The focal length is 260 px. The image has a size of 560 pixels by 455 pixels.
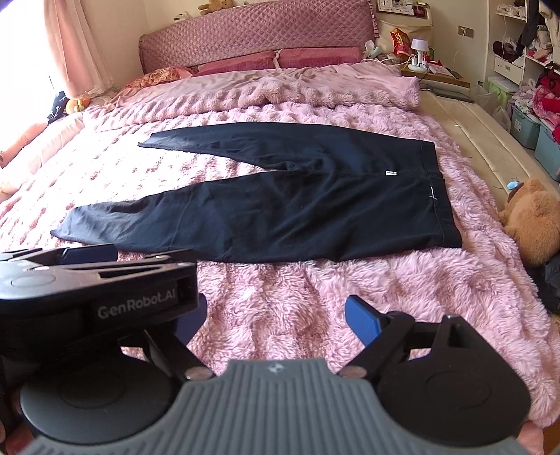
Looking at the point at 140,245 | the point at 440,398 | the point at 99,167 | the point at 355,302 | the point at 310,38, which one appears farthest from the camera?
the point at 310,38

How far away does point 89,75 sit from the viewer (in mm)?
1270

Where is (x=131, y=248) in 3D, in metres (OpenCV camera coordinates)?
(-0.286, 0.029, 0.456)

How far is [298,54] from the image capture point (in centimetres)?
151.9

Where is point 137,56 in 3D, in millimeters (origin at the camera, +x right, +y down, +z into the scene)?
(-1307, -1649, 1749)

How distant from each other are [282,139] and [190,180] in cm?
25.4

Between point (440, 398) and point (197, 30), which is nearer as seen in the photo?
point (440, 398)

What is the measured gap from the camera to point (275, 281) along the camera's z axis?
0.369 m

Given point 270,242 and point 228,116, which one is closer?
point 270,242

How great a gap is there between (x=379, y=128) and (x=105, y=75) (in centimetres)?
199.2

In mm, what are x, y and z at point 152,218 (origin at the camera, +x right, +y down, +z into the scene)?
(-266, -33, 512)

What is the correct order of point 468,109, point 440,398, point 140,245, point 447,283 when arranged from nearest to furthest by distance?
point 440,398
point 447,283
point 140,245
point 468,109

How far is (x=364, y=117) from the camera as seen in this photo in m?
0.700

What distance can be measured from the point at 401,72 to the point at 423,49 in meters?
0.244

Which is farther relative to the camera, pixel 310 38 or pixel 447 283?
pixel 310 38

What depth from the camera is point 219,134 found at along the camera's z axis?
2.415ft

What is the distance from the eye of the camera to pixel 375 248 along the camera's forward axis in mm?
357

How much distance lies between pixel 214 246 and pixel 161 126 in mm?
786

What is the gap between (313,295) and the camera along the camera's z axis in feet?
1.122

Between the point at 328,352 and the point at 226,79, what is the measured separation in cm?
130.6

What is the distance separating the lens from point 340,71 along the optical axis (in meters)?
1.034

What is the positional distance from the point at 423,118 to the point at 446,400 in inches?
38.23

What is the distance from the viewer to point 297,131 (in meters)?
0.656
